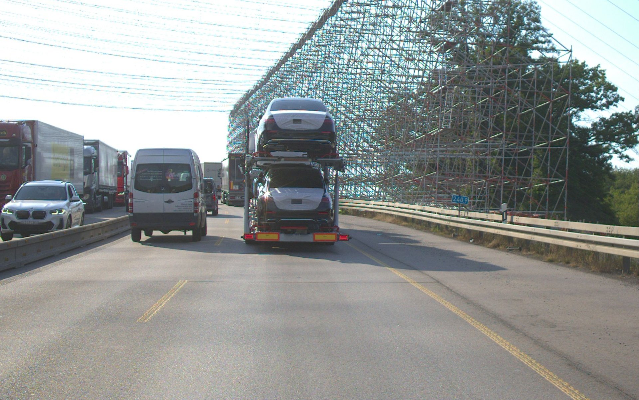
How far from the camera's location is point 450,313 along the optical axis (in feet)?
45.8

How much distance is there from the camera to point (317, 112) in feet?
87.9

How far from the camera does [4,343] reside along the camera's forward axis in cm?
1094

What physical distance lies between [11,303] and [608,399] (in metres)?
8.90

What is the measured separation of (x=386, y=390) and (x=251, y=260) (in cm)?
1532

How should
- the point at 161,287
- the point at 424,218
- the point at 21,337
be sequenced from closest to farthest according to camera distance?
the point at 21,337
the point at 161,287
the point at 424,218

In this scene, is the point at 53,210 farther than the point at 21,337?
Yes

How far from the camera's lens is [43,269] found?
2061 cm

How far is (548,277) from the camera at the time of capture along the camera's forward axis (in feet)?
65.7

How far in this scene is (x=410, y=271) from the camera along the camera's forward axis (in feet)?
68.9

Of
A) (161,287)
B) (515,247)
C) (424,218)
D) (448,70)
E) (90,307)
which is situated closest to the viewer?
(90,307)

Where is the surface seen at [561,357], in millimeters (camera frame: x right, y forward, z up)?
(2223, 10386, -1457)

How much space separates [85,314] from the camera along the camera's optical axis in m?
13.5

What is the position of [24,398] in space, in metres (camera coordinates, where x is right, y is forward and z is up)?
(-2.10, 8.19, -1.44)

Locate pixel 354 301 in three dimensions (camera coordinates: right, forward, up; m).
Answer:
(0.50, 15.40, -1.41)

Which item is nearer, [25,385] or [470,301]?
[25,385]

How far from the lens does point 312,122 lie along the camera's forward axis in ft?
87.9

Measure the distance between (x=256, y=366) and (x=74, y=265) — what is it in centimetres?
1298

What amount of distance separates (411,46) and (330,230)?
119 feet

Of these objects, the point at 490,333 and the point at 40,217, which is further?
the point at 40,217

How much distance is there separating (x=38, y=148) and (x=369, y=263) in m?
20.8

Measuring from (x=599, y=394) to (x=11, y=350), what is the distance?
5.30m

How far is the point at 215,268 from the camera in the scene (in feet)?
69.6
